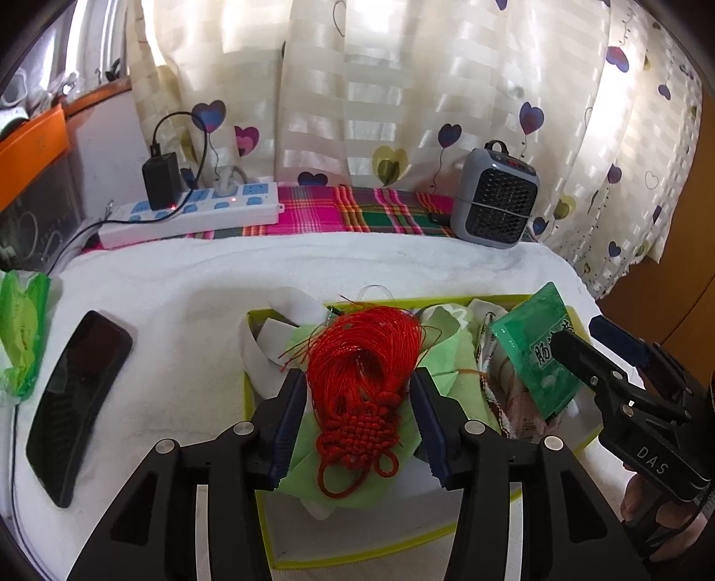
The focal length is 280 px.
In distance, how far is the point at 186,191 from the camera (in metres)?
0.312

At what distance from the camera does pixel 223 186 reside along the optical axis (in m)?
0.299

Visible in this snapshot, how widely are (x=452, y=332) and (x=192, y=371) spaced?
0.177 meters

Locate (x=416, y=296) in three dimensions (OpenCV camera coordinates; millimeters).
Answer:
(56, -7, 256)

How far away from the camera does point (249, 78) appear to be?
252 mm

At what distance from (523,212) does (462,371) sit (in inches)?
11.31

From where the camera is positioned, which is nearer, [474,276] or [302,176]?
[474,276]

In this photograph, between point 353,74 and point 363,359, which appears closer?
point 363,359

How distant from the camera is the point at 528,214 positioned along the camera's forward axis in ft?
1.044

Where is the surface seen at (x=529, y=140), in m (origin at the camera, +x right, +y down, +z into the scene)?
(0.325, -0.306, 0.374)

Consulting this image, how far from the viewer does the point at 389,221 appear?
0.364 m

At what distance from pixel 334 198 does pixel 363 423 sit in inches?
13.63

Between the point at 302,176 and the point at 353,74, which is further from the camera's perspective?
the point at 302,176

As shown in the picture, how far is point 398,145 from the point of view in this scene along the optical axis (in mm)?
372

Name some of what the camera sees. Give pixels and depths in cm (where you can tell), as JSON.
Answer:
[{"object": "black phone", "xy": [76, 402]}, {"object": "power strip", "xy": [192, 215], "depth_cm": 27.4}, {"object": "green tissue pack", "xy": [23, 331]}, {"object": "red tassel knot", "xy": [358, 402], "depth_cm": 12.3}, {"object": "light green cloth", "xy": [452, 371], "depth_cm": 14.7}]

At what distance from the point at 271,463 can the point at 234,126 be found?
404 millimetres

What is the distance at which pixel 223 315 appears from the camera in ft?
0.663

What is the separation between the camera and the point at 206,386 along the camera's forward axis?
161 millimetres
